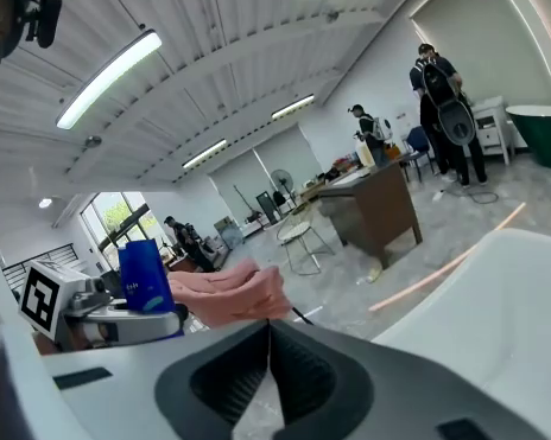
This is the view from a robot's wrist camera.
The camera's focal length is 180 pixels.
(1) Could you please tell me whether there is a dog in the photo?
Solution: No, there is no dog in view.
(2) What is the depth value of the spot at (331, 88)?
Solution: 14.9 feet.
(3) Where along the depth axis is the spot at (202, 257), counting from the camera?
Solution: 12.1 feet.
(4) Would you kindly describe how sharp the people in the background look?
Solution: Somewhat blurry
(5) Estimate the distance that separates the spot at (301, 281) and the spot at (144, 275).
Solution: 6.1 feet.
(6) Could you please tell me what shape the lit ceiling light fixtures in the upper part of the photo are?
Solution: Long and narrow
